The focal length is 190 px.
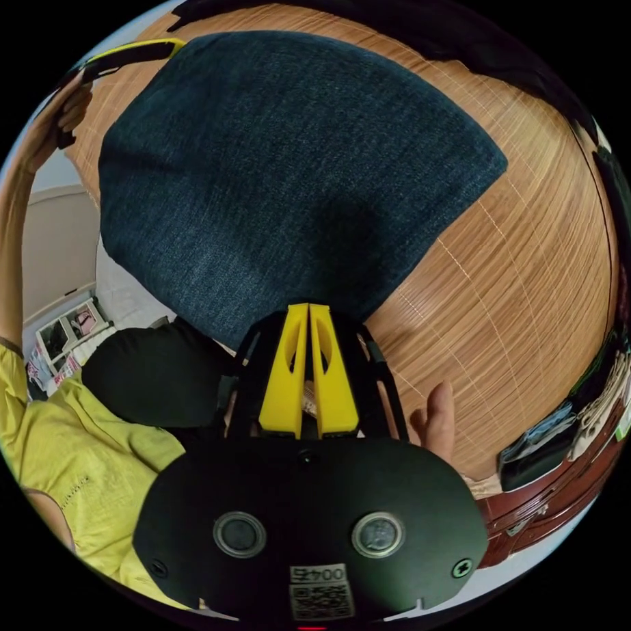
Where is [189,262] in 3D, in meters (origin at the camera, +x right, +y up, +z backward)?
(-0.137, 0.059, -0.177)

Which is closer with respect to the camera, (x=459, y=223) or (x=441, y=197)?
(x=441, y=197)

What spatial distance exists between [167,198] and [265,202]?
130mm

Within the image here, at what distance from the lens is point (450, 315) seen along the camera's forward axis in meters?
0.231

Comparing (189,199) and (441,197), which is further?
(189,199)

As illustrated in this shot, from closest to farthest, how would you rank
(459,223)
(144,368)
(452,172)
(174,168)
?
1. (452,172)
2. (174,168)
3. (459,223)
4. (144,368)

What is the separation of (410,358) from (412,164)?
0.247 meters

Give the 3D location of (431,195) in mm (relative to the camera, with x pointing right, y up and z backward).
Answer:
(88, 89, -111)

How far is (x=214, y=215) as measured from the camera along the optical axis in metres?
0.156

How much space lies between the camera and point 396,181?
0.375 ft

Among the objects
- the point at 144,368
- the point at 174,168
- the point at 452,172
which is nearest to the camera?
the point at 452,172

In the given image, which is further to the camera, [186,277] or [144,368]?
[144,368]

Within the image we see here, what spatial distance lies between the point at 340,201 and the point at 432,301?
17.9 cm

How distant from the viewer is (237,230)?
159mm

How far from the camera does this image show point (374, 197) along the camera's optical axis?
0.125m

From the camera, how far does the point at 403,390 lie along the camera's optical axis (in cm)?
28.8

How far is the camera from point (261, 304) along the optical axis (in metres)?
0.186

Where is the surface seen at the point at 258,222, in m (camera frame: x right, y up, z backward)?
(-0.050, 0.082, -0.153)

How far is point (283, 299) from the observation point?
0.590ft

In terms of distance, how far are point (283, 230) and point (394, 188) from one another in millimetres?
96

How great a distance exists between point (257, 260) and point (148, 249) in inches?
6.06

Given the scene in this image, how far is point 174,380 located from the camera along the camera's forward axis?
260 mm

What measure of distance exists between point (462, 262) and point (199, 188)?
12.58 inches
